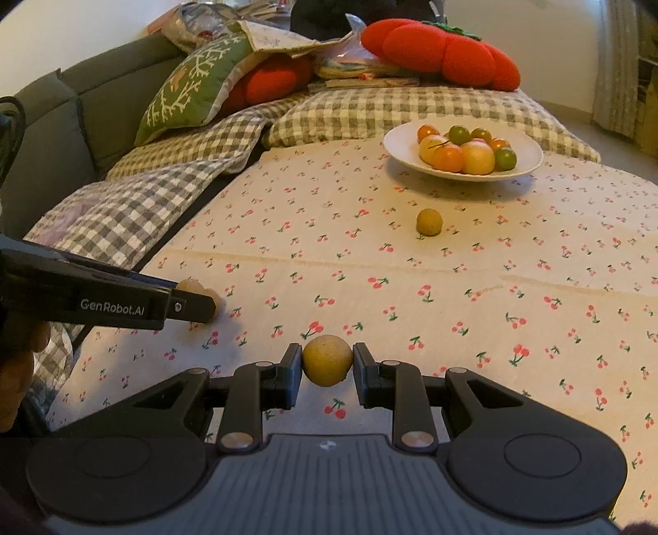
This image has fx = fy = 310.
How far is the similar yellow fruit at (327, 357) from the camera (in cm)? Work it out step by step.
Actual size ≈ 2.4 cm
Endpoints: (325, 334), (330, 386)
Size in the image = √((330 − 325)² + (386 − 334)²) = 52 px
Depth = focal length × actual size / size in the image = 310 × 2.4 / 52 = 14.3 cm
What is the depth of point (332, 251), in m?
0.29
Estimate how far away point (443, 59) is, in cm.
43.8
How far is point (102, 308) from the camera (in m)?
0.10
